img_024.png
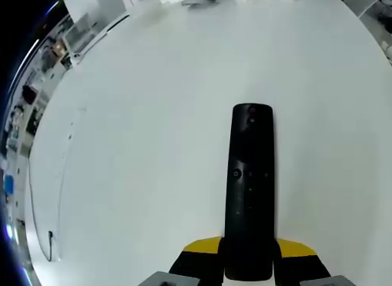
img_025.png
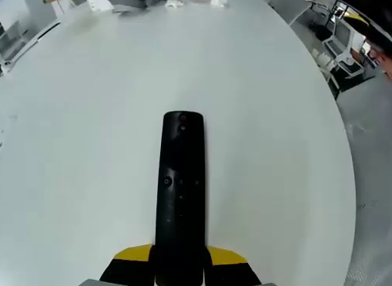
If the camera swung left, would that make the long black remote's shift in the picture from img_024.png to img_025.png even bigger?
no
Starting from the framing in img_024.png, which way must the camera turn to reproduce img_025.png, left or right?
right
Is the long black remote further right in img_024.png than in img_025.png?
yes
